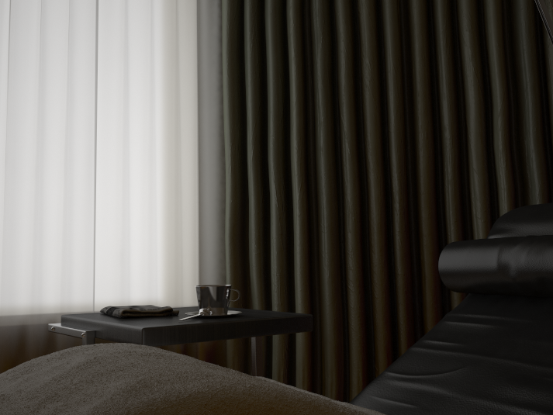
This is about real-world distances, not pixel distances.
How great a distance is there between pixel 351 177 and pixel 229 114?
22.5 inches

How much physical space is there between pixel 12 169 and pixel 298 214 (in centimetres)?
108

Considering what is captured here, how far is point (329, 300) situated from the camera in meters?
2.60

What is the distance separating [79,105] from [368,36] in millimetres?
1159

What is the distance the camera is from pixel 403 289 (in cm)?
259

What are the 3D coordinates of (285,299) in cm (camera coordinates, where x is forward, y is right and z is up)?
(267, 3, -35)

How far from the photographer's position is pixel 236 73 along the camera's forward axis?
2.82 m

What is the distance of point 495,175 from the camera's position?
260cm

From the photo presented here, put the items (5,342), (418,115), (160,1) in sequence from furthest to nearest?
1. (160,1)
2. (418,115)
3. (5,342)

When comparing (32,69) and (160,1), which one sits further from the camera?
(160,1)

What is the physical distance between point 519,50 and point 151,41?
1425 mm

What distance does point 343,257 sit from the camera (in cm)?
269

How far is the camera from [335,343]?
2.59m

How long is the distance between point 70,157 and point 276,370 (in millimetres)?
1124

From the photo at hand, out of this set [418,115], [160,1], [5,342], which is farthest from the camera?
[160,1]

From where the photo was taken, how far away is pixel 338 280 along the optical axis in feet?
8.60

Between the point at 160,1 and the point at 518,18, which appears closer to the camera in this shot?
the point at 518,18

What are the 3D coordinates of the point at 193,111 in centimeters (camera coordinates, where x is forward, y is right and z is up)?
(286, -35, 41)

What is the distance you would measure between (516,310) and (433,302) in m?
0.99

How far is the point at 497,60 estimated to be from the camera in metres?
2.53

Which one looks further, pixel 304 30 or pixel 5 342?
pixel 304 30

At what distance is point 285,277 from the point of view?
2.68m

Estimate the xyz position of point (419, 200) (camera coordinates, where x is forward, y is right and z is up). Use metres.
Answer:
(2.62, 0.54, 0.03)
